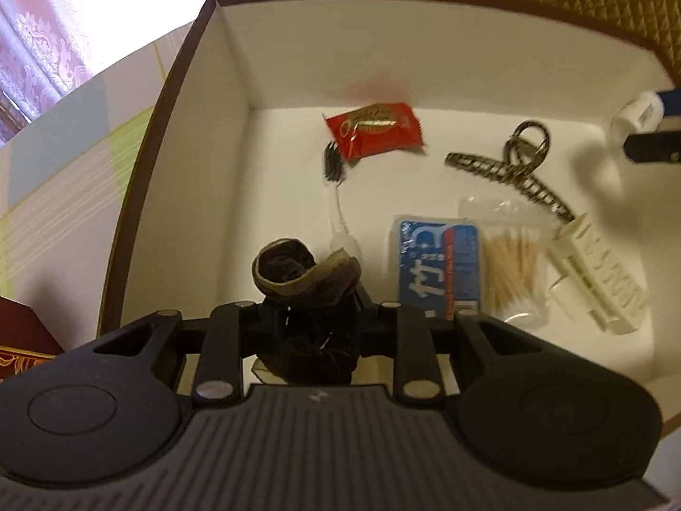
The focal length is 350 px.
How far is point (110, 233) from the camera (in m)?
0.24
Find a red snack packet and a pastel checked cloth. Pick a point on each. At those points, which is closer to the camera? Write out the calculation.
Red snack packet: pixel (374, 128), depth: about 23.7 cm
Pastel checked cloth: pixel (67, 165), depth: about 27.6 cm
Comparison: 23.7 < 27.6
Answer: red snack packet
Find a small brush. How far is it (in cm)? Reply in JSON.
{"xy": [335, 165], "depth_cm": 23.9}
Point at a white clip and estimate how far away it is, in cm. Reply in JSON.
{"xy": [597, 274], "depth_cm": 16.3}
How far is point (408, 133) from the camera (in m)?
0.24
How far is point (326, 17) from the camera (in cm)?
19.9
